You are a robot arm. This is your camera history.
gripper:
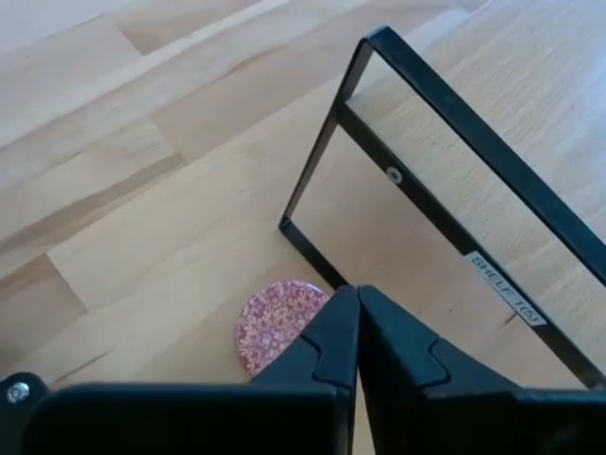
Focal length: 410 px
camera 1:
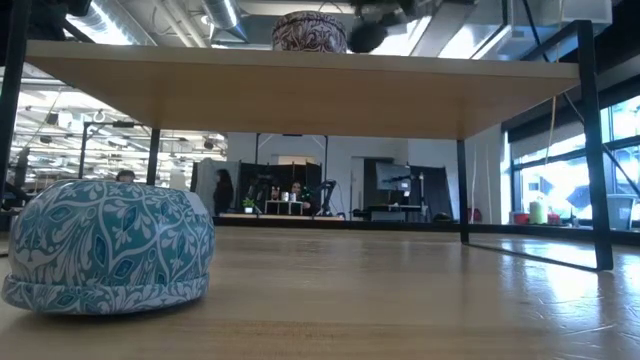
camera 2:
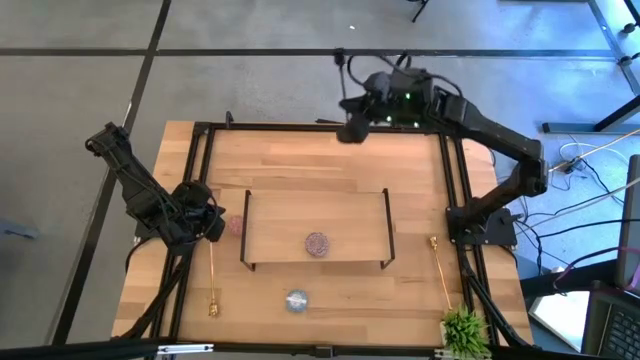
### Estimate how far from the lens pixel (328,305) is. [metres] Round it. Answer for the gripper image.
0.09

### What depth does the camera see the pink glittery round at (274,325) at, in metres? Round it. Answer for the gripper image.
0.23

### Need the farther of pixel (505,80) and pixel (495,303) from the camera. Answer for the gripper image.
pixel (495,303)

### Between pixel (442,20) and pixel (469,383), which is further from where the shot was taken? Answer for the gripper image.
pixel (442,20)

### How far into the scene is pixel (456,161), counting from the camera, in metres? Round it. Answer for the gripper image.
0.16

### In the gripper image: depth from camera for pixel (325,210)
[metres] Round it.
0.30

